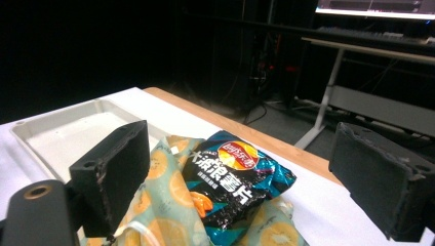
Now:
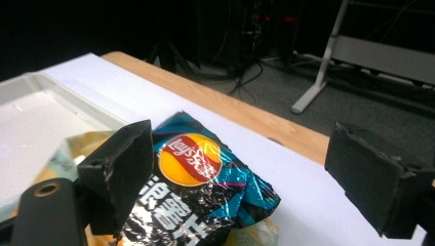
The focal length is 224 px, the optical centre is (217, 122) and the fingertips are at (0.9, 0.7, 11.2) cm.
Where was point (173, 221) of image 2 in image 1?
[232, 187]
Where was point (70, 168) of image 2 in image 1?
[170, 152]
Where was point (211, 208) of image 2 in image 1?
[254, 182]
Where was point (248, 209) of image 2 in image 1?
[276, 185]
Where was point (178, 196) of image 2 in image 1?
[233, 174]
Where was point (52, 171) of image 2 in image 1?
[161, 153]
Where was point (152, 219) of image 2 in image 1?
[219, 186]
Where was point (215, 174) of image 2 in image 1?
[255, 164]
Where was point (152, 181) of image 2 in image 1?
[216, 166]
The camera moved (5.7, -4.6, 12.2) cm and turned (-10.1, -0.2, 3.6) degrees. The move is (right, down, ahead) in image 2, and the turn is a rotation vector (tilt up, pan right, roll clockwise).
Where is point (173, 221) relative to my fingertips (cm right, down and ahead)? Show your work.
Match in image 1: (232, 187)
Lens distortion: small
Corrected for the turn = (232, 187) rotated by (10.1, 0.2, -3.6) degrees = (235, 145)
Parallax in y = 145 - 221 = -76 px
Pixels from centre = 145 - 122 = 23 px
Depth = (focal length * move down - pixels from centre * move ahead) / parallax = (224 * (-4.6) - 23 * 12.2) / (-76) = (-1030.4 - 280.6) / (-76) = -1311 / (-76) = 17.2 cm
Right of the camera = (x - centre x) * depth / focal length = (173 - 217) * 17.2 / 224 = -3.4 cm
Down from the camera = (y - centre y) * depth / focal length = (221 - 122) * 17.2 / 224 = 7.6 cm
Offset = (right, down, depth) - fingertips = (-3.4, 7.6, 17.2) - (0.9, 0.7, 11.2) = (-4.3, 6.9, 6.0) cm
If I closed now, would that point be between the fingertips? no
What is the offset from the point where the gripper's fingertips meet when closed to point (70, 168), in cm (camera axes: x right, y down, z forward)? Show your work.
Match in image 1: (170, 152)
Lens distortion: small
Corrected for the turn = (170, 152) rotated by (10.1, 0.2, -3.6) degrees = (172, 115)
Parallax in x = 172 - 70 = 102 px
Pixels from centre = 172 - 217 = -45 px
Depth = (focal length * move right - pixels from centre * move ahead) / parallax = (224 * 5.7 - (-45) * 12.2) / 102 = (1276.8 - (-549)) / 102 = 1825.8 / 102 = 17.9 cm
Right of the camera ~ -11.9 cm
Down from the camera ~ 3.7 cm
Offset = (right, down, depth) - fingertips = (-11.9, 3.7, 17.9) - (0.9, 0.7, 11.2) = (-12.8, 3.0, 6.7) cm
If I closed now, would that point be between the fingertips? no
